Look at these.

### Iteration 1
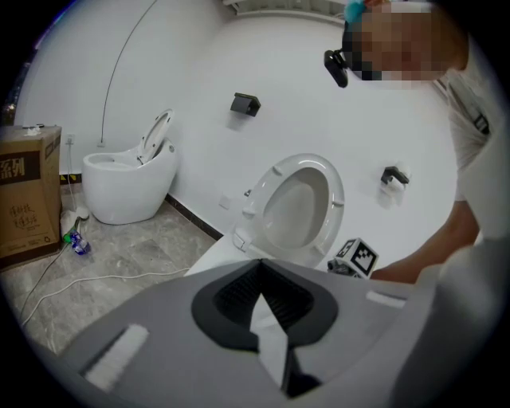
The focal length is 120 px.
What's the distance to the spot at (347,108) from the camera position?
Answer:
That's 56.6 centimetres.
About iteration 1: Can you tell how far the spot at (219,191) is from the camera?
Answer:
89.9 centimetres from the camera.

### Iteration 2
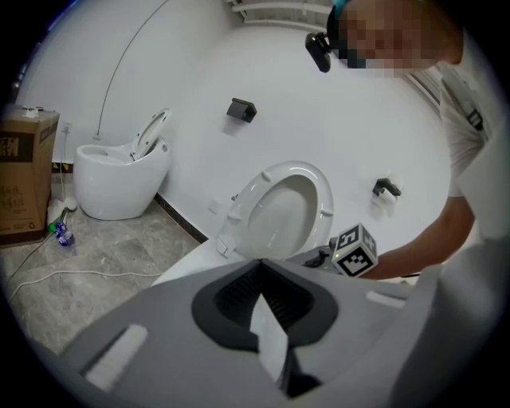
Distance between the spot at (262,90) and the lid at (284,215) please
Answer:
It comes to 95.3 centimetres.
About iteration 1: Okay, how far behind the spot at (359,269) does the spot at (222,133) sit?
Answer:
The spot at (222,133) sits 66.2 centimetres further back.
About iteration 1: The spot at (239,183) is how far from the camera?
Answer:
Somewhere near 84.6 centimetres.
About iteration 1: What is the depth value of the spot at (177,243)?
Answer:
Close to 75.1 centimetres.
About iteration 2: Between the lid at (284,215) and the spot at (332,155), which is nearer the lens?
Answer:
I'd say the lid at (284,215).
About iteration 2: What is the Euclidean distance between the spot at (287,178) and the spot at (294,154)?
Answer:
It comes to 38.5 centimetres.
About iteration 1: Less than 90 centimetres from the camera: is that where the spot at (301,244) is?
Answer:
Yes
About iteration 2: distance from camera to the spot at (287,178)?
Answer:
43.2 centimetres from the camera.
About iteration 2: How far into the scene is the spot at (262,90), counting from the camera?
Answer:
Around 72.5 centimetres.
